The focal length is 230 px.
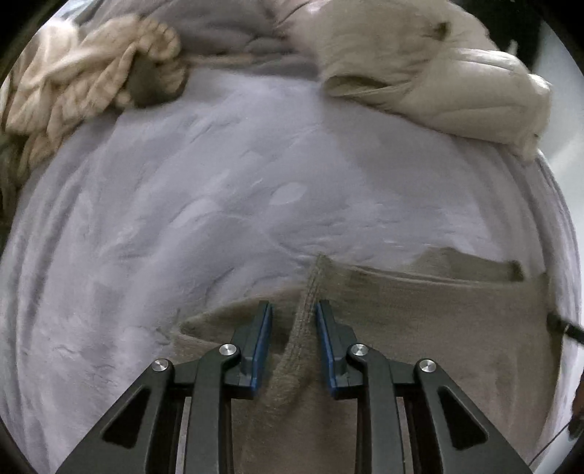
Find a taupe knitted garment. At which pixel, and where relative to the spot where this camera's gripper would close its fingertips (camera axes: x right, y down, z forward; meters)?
(420, 328), offset (0.078, 0.016, -0.016)

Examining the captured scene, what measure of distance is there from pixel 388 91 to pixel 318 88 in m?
0.077

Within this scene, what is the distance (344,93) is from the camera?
19.6cm

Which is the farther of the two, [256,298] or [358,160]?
[358,160]

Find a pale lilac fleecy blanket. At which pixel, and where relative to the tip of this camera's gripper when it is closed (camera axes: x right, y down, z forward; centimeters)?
(183,201), offset (-7.9, -6.7, 1.5)

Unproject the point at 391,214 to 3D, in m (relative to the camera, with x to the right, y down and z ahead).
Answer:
(0.075, -0.024, 0.158)

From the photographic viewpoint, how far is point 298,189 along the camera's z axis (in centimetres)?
15.7

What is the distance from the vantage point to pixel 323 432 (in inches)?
3.62

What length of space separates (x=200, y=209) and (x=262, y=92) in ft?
0.463

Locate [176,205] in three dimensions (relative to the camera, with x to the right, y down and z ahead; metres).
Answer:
(-0.083, -0.029, 0.144)

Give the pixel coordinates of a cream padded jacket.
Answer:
(438, 73)

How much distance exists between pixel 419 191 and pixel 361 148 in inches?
2.49

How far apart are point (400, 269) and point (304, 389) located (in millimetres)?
94

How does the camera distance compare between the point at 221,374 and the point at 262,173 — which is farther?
the point at 262,173

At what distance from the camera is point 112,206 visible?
0.138m

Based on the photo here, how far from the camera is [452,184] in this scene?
0.573 ft

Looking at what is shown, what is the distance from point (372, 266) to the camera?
0.467ft

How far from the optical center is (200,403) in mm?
50

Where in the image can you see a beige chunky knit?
(84, 77)

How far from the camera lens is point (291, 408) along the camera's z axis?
9.8 centimetres

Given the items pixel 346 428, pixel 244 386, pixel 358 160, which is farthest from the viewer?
pixel 358 160
